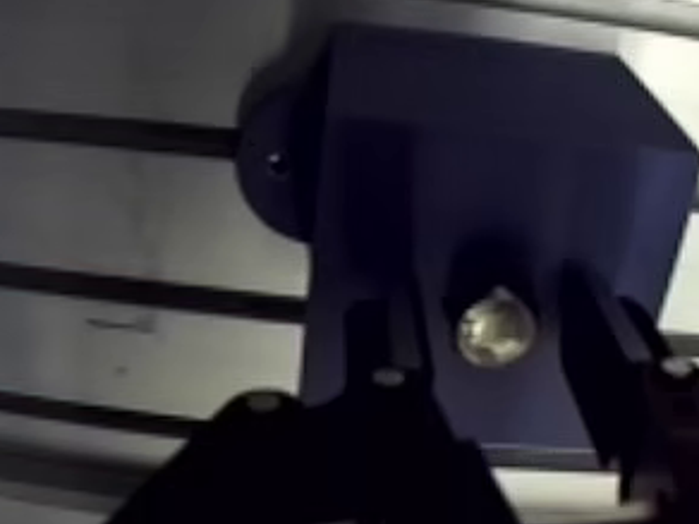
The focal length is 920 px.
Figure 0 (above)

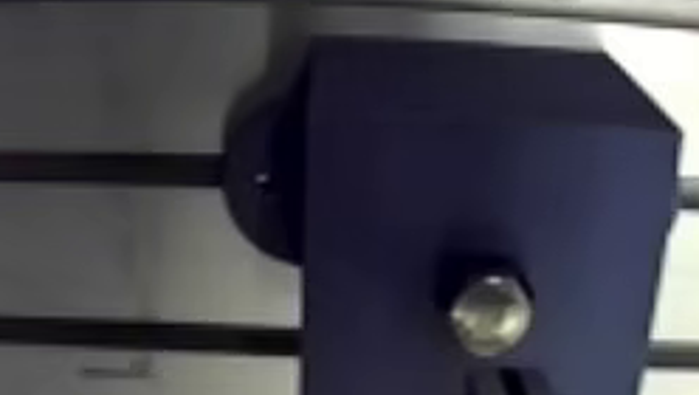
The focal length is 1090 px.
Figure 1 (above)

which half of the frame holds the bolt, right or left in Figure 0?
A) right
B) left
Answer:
A
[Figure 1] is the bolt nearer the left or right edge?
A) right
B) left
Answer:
A
